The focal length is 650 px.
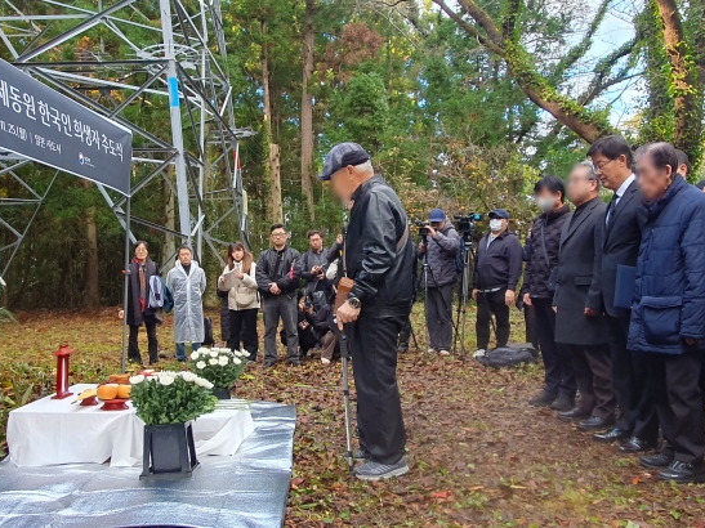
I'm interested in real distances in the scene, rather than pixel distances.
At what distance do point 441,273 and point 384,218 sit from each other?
470 centimetres

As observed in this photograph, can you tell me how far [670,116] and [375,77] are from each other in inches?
436

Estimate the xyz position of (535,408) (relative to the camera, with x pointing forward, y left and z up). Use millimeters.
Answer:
(5440, -1509, -1197)

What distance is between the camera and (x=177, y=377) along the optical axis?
12.0ft

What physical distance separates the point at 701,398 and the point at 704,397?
114mm

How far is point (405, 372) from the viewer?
23.9 ft

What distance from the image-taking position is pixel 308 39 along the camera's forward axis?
21.1 metres

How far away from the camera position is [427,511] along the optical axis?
3332 millimetres

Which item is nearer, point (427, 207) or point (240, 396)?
point (240, 396)

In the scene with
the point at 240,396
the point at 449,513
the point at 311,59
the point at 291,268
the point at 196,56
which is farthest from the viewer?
the point at 311,59

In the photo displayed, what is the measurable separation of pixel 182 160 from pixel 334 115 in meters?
11.8

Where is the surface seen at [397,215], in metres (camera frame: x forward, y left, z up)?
(3.82, -0.26, 0.28)

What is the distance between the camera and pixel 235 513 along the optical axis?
305cm

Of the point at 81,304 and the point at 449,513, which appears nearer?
the point at 449,513

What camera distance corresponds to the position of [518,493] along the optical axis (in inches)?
139

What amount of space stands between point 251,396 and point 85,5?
1281 centimetres

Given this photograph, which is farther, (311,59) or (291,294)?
(311,59)

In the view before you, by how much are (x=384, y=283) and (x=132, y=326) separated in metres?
5.59

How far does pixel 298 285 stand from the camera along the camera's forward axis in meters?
7.82

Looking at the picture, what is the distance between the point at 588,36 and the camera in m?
17.8

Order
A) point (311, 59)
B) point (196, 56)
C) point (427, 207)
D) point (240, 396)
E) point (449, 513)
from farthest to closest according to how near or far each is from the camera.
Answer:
point (311, 59) > point (427, 207) > point (196, 56) > point (240, 396) > point (449, 513)

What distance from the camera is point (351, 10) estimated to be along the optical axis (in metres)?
20.4

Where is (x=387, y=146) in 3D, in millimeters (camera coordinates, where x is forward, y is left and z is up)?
(20152, -1066, 3633)
